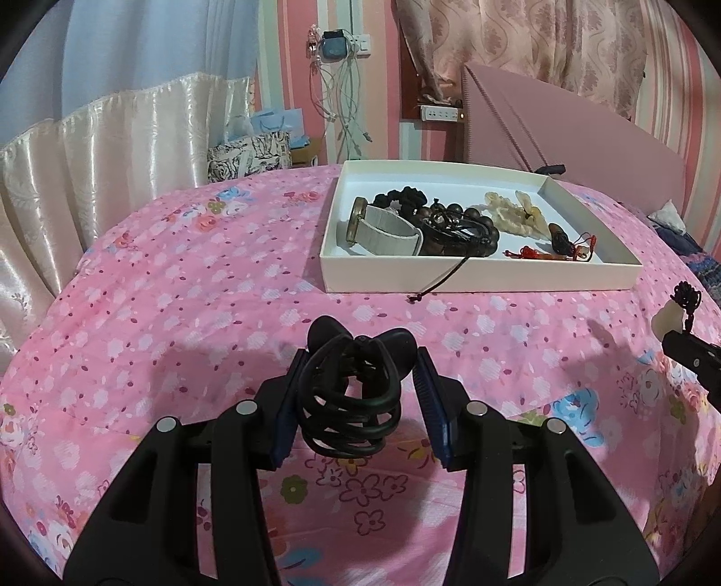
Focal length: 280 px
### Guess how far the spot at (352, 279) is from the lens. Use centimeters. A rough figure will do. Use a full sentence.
In camera coordinates, the spot at (352, 279) has a depth of 20 cm.

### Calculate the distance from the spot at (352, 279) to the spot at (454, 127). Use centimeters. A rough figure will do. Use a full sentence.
The actual distance between the spot at (352, 279) and the spot at (454, 127) is close to 104 cm.

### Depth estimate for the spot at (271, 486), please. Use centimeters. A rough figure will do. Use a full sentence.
The estimated depth of the spot at (271, 486) from the camera is 10 cm.

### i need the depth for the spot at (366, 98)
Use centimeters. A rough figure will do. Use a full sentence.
The camera is separated from the spot at (366, 98) by 87 cm.

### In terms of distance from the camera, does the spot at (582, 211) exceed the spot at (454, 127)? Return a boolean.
False

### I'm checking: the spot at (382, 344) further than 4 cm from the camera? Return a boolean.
True

